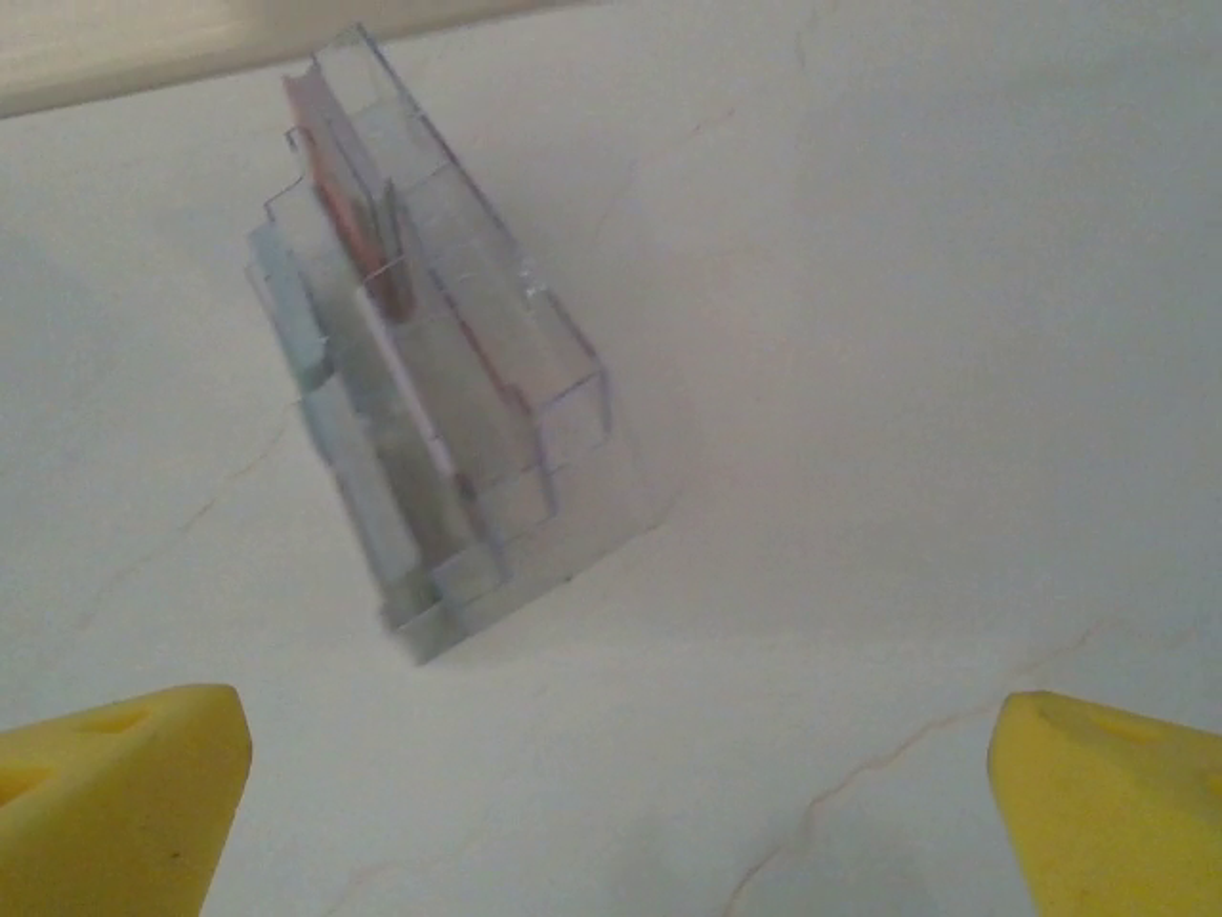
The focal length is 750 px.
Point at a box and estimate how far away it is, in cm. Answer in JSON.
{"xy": [430, 411], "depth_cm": 22.4}
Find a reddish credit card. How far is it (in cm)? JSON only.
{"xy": [356, 214], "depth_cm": 25.9}
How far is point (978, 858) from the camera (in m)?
0.203
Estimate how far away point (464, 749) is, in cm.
24.6
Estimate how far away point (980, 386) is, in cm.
26.8
